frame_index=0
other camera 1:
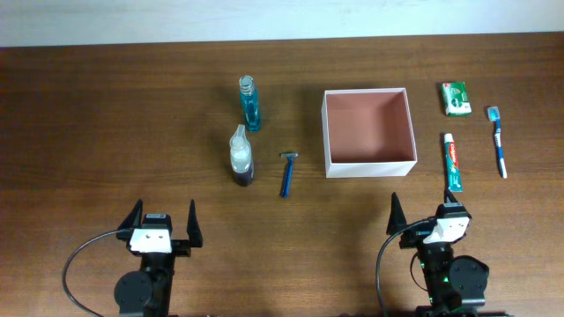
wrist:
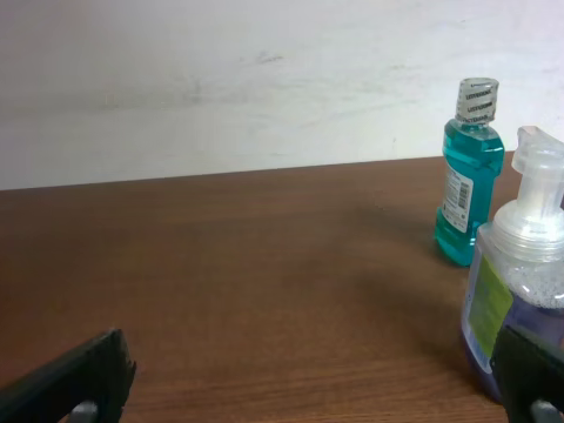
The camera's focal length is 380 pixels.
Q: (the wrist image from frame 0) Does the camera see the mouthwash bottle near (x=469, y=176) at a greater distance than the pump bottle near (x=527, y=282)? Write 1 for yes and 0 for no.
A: 1
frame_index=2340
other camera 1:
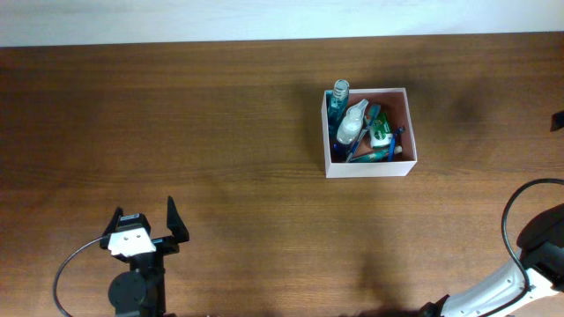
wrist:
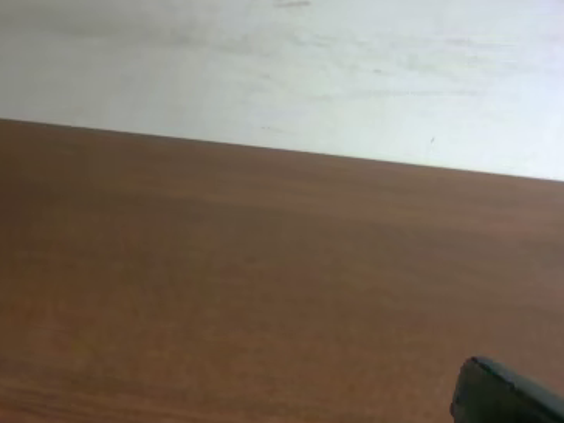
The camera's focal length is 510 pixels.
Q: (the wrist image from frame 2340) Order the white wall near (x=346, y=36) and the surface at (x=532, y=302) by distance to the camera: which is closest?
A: The surface at (x=532, y=302) is nearer.
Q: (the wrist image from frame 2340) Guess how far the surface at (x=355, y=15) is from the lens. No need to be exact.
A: That's 55 cm.
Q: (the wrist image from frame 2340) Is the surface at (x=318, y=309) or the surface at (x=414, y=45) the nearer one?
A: That's the surface at (x=318, y=309).
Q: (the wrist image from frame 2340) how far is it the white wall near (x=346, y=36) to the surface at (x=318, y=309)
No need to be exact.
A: roughly 33 cm
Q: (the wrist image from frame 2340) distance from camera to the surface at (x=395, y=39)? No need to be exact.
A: Roughly 56 cm.
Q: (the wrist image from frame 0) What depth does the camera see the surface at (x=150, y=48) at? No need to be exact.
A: I'd say 56 cm.
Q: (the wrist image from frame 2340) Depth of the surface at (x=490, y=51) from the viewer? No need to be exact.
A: It's 57 cm away.
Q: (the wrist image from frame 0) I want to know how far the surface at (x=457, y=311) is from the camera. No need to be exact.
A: About 32 cm from the camera.
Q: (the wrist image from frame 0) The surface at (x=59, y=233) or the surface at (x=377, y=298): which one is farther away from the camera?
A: The surface at (x=59, y=233).
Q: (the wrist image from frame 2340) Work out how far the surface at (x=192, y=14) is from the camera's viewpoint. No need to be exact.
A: It's roughly 56 cm from the lens.
